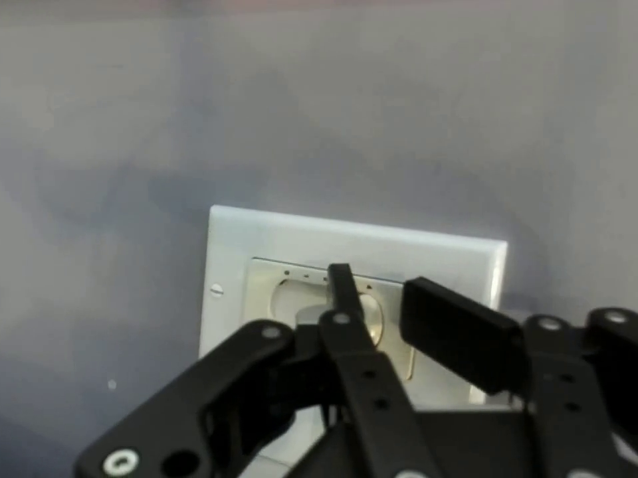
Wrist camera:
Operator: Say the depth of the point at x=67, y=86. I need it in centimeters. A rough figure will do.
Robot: 23 cm.
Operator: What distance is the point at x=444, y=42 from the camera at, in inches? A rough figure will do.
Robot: 6 in.
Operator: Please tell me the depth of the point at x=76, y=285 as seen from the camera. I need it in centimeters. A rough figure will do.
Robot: 24 cm.
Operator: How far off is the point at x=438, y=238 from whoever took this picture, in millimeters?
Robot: 168 mm.
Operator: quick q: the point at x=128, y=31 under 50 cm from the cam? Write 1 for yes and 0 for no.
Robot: 1
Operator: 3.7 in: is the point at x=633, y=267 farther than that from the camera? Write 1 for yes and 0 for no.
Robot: 1
